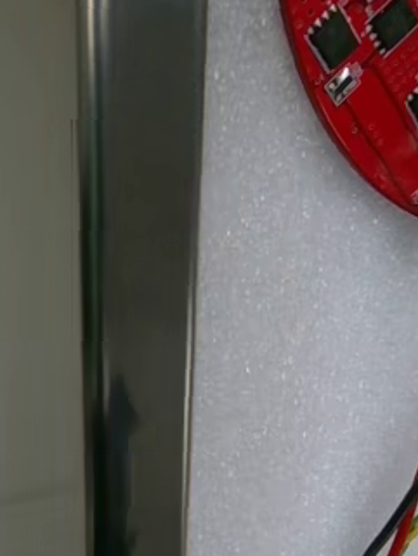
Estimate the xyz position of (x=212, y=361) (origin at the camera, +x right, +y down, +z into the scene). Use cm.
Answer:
(0.1, 1.6, 13.2)

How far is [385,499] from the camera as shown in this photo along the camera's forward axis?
0.158 m

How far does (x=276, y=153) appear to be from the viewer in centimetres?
12.3

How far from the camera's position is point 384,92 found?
0.418ft

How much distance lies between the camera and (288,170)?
12.7 centimetres

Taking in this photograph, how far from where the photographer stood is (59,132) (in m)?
0.111

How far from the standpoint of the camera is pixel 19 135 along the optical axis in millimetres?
109

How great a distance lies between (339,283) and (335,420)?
31 millimetres

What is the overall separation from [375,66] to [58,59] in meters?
0.055

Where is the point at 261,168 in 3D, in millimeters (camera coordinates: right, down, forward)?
(9, -19, 123)

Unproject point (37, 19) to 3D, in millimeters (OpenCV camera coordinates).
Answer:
(-26, -39, 105)

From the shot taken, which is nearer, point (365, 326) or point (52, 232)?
point (52, 232)

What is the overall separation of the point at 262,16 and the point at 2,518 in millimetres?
101

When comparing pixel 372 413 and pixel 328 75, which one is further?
pixel 372 413

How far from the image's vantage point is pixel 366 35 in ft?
0.405

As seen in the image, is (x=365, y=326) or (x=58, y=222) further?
(x=365, y=326)

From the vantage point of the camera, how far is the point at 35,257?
11.5 centimetres

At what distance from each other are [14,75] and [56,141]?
0.038 feet

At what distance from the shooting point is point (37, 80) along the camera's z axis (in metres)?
0.107

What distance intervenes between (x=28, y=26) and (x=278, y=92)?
0.139ft

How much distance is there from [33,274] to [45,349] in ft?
0.046
